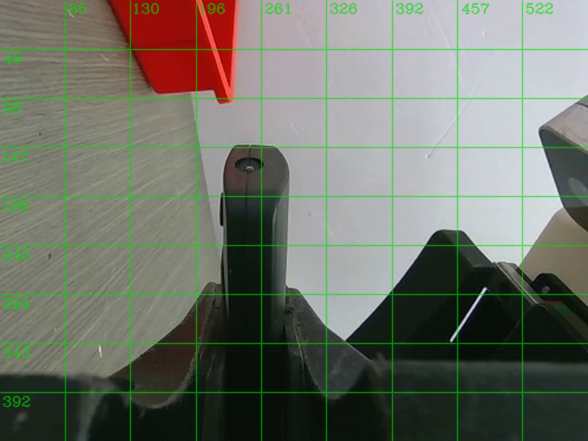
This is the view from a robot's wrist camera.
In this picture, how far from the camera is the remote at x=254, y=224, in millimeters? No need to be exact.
Roughly 88 millimetres.
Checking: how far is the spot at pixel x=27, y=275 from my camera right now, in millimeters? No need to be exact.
Roughly 245 millimetres.
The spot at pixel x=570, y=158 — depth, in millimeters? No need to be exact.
Roughly 119 millimetres.
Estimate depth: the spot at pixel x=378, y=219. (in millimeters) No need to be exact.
Roughly 706 millimetres.
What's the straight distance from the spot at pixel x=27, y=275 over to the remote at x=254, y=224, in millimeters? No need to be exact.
Roughly 209 millimetres.
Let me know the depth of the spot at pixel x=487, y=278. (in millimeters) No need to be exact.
Roughly 151 millimetres.
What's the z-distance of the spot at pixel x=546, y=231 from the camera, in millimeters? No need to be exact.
Roughly 153 millimetres.
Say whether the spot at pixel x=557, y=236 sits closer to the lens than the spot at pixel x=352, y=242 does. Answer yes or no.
Yes.
